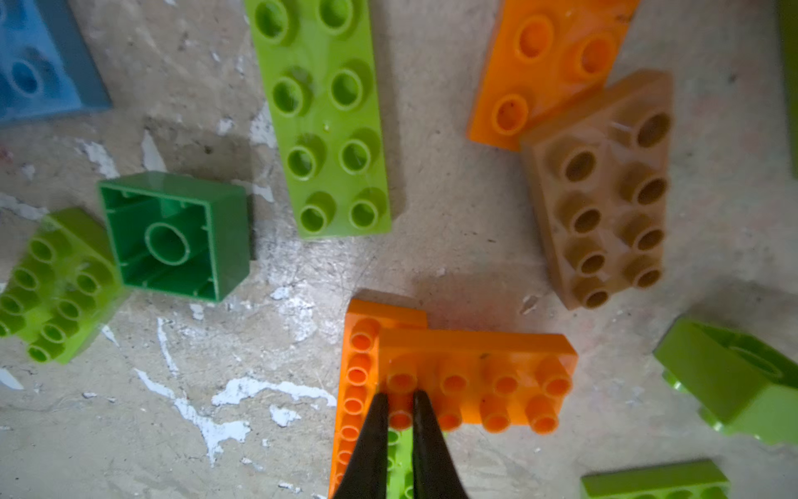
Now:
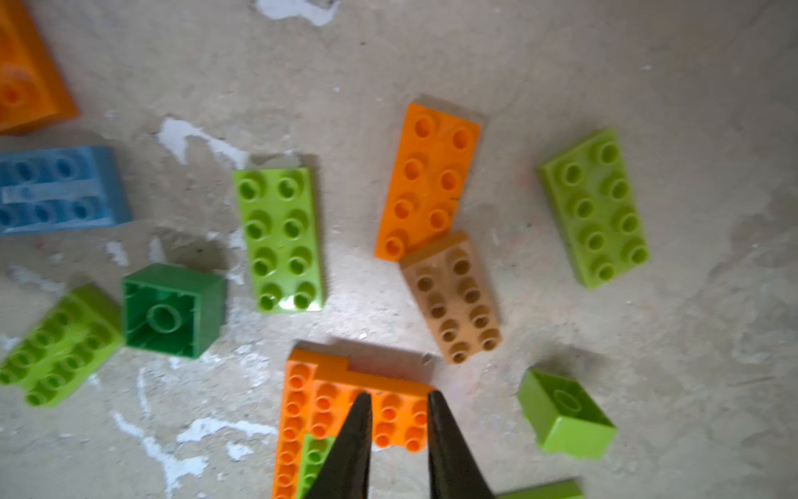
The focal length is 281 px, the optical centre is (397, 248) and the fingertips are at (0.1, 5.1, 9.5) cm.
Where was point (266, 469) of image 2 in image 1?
[317, 436]
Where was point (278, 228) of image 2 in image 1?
[323, 93]
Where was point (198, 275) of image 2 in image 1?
[208, 183]
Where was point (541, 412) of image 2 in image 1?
[728, 376]
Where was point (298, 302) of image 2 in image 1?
[357, 218]
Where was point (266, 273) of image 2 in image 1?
[307, 173]
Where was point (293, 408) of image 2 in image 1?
[356, 375]
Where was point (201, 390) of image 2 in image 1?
[233, 345]
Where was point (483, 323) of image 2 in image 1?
[653, 240]
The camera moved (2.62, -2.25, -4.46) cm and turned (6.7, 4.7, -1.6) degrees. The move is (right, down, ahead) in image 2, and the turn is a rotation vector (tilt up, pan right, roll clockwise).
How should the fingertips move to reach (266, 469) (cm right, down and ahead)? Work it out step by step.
Match in image 1: (317, 436)
Lens distortion: small, but non-square pixels can throw off triangulation
Depth ≈ 17.6 cm
Right of the camera ≈ -8.2 cm
Down from the camera ≈ 12.9 cm
From the fingertips = (right, down, depth) - fingertips = (-8.2, 12.9, 17.6) - (0.1, 5.1, 9.5) = (-8.3, 7.8, 8.1) cm
Is that point where the fingertips would close? no
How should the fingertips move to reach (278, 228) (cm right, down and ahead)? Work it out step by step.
Match in image 1: (323, 93)
Lens distortion: small
Without the rotation = (323, 93) rotated by (-6.7, -4.7, 1.6) degrees = (306, 128)
Disparity in y = 128 - 228 = -100 px
Pixels from centre = 128 - 248 = -120 px
Depth = (focal length · move down - pixels from centre · move ahead) / disparity = (281 · (-2.25) - (-120) · (-4.46)) / (-100) = (-632.25 - 535.2) / (-100) = -1167.45 / (-100) = 11.7 cm
Right of the camera = (x - centre x) · depth / focal length = (278 - 397) · 11.7 / 281 = -5.0 cm
Down from the camera = (y - centre y) · depth / focal length = (228 - 248) · 11.7 / 281 = -0.8 cm
From the fingertips = (right, down, depth) - fingertips = (-5.0, -0.8, 11.7) - (0.1, 5.1, 9.5) = (-5.1, -5.9, 2.2) cm
Is that point where the fingertips would close? no
